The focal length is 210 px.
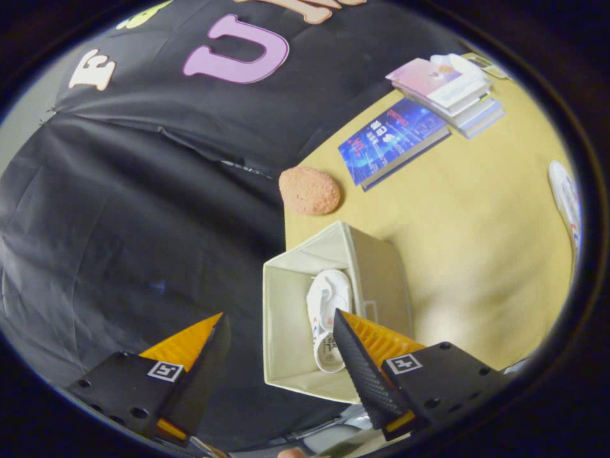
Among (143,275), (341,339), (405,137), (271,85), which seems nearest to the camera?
(341,339)

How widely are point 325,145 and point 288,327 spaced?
611mm

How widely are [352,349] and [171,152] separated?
33.42 inches

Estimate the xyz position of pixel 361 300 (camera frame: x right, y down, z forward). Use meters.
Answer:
(0.062, 0.087, 0.207)

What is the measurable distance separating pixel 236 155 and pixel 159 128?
0.362m

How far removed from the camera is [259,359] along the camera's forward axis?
55.9cm

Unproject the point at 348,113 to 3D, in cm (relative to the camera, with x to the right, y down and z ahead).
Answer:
(18.3, -51.4, 68.6)

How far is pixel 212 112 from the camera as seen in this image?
1.966ft

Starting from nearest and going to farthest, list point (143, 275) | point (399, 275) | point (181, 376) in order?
point (181, 376) → point (399, 275) → point (143, 275)

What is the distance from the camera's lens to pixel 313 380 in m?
0.259

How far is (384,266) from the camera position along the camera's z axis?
0.953 feet

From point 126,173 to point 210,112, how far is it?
0.392m

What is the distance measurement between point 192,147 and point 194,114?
17.0 centimetres

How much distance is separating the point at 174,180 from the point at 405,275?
2.539 ft

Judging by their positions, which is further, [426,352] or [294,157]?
[294,157]

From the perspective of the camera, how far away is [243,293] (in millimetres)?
638

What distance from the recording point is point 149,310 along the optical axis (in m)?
0.416

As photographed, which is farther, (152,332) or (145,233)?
(145,233)

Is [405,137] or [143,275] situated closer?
[405,137]

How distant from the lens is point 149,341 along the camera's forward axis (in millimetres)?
372

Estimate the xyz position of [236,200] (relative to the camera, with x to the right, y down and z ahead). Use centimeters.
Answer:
(-26.8, -13.1, 78.9)

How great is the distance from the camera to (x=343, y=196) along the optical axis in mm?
519

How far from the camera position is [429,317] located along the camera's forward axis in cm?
27.9
